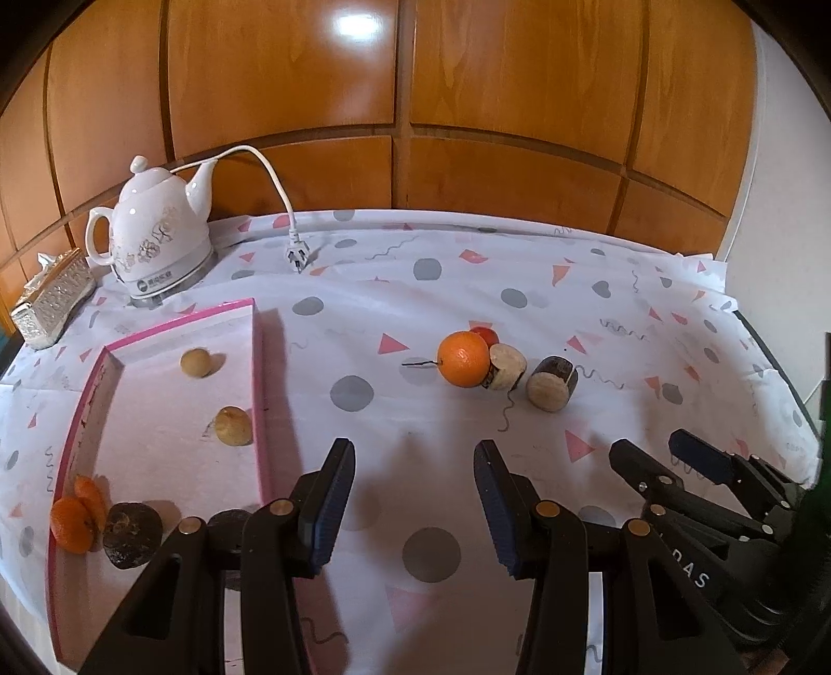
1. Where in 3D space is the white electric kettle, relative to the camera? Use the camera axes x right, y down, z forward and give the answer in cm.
(-30.6, -14.4, 27.7)
